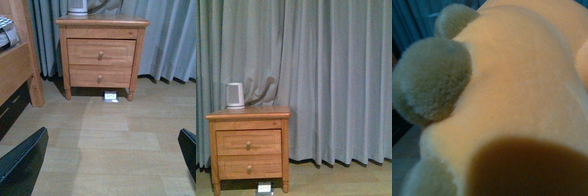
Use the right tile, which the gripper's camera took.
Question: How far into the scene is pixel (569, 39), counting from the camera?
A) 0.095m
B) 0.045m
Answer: A

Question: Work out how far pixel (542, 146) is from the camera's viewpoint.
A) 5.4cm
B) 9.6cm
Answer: A

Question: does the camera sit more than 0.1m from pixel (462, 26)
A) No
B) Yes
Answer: A

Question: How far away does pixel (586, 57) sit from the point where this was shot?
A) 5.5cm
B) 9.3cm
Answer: B

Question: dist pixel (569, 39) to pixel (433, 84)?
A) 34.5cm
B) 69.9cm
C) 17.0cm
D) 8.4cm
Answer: D

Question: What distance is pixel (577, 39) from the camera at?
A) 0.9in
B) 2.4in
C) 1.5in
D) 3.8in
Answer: D

